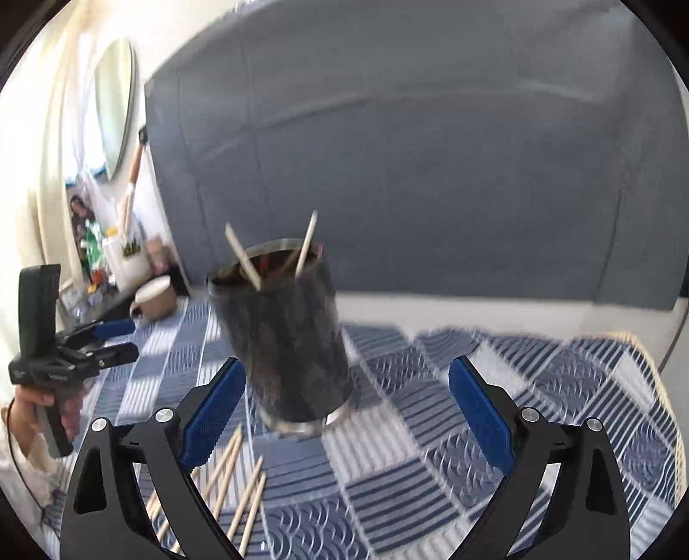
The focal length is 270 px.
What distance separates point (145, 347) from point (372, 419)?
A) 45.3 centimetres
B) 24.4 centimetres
A
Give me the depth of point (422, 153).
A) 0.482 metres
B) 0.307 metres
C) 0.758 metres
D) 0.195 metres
B
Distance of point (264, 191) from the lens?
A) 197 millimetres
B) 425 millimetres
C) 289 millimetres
B
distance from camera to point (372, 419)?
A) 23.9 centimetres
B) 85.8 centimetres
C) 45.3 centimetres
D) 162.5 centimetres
A
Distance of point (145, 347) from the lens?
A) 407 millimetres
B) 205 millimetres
A
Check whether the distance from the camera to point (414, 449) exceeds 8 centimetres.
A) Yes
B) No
A
